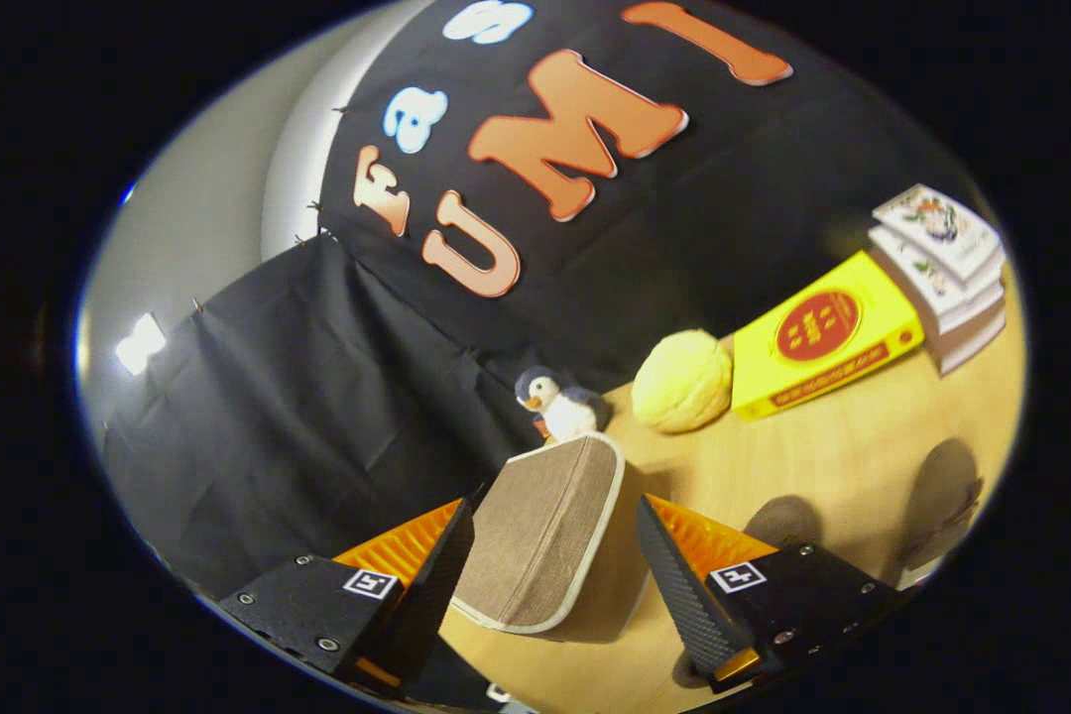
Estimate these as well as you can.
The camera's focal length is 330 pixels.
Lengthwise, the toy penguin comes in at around 0.193 m.
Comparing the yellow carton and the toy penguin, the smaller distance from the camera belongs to the yellow carton.
